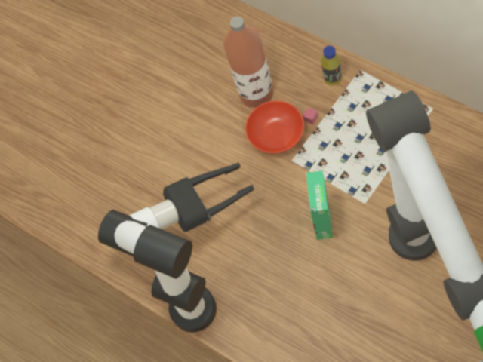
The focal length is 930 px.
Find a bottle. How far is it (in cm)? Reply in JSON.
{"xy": [331, 65], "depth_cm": 224.0}
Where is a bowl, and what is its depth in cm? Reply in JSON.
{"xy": [275, 127], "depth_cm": 229.1}
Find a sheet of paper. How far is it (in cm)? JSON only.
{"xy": [350, 139], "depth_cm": 224.9}
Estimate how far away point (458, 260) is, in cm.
177.1
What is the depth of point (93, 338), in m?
2.938
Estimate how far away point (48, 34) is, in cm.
252.2
